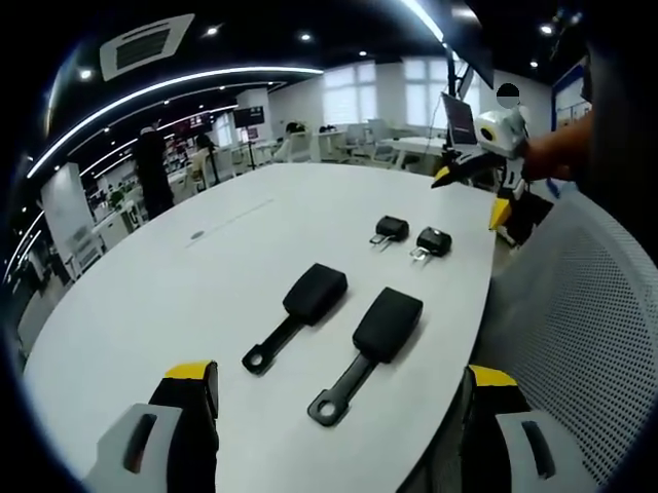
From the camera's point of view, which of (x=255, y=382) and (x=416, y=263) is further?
(x=416, y=263)

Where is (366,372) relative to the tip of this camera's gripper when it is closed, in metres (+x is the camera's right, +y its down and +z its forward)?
(0.023, 0.051, 0.081)

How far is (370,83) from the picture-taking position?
11.479 ft

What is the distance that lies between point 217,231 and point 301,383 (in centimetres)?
41.5

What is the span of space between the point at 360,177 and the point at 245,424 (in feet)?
2.328

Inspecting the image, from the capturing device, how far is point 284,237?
0.406m

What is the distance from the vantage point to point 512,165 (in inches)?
8.93

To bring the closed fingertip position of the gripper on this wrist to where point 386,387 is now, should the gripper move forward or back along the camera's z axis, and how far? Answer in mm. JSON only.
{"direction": "forward", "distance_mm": 66}

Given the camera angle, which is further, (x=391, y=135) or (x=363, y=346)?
(x=391, y=135)

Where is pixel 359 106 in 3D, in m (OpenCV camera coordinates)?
(0.431, -3.386, 3.877)

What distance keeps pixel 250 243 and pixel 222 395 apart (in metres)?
0.290

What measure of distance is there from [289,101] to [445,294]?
6.499 meters

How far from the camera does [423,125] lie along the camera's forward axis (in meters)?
3.384

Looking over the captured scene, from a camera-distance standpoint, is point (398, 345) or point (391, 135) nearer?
point (398, 345)

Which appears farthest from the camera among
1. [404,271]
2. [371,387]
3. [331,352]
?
[404,271]

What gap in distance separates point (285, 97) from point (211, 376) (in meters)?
6.765

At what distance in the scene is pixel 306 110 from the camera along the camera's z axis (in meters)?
4.597

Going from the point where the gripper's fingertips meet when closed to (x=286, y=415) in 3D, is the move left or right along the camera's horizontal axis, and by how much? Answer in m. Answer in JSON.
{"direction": "left", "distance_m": 0.053}

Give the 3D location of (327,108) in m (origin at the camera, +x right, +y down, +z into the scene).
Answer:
(-0.287, -3.663, 4.286)

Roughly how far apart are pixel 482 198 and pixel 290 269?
57.0 centimetres

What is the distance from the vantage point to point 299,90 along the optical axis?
14.524 ft

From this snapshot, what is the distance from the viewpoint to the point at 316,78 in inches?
158.85

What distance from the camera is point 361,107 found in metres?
3.872

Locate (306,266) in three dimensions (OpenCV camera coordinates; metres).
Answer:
(-0.050, 0.007, 0.333)

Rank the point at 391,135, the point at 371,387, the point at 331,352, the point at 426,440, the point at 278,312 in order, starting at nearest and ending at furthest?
1. the point at 426,440
2. the point at 371,387
3. the point at 331,352
4. the point at 278,312
5. the point at 391,135

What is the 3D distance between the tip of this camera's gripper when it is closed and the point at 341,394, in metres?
0.088

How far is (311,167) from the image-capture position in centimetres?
84.7
